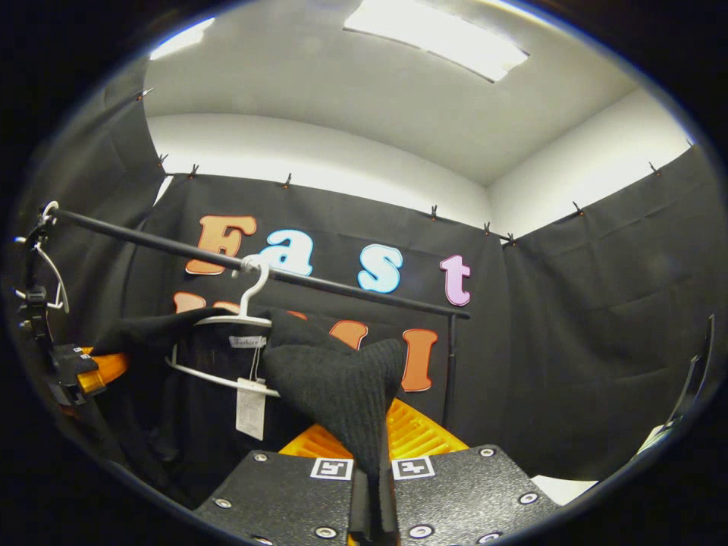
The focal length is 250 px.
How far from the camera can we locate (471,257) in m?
1.252

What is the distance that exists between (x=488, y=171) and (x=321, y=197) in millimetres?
2495

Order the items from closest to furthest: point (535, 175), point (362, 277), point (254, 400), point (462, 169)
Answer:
point (254, 400), point (362, 277), point (535, 175), point (462, 169)

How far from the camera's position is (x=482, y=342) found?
106.4 cm

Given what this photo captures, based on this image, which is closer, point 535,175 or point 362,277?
point 362,277

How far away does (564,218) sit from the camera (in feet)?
3.381

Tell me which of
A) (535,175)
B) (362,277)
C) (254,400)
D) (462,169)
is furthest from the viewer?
(462,169)

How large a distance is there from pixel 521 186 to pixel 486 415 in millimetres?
2603

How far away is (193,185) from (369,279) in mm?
1093

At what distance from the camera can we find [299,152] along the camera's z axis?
6.617 ft

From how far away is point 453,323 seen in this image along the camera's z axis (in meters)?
0.476

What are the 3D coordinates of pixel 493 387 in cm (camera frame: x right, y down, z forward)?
(65.7, 65.4, 98.1)

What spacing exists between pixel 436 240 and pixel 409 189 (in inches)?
52.49

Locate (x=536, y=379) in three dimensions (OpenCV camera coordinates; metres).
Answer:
(0.886, 0.615, 0.900)

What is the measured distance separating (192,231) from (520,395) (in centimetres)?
186.0

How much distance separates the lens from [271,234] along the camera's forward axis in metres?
1.013

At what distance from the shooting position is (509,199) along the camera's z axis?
2.316 meters

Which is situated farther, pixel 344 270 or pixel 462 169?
pixel 462 169

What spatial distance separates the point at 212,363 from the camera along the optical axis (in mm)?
256

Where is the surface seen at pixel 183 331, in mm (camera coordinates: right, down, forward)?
(-235, 85, 244)

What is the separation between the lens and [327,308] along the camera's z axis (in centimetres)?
97.1

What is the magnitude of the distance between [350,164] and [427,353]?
2059 mm

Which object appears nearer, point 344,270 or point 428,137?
point 344,270
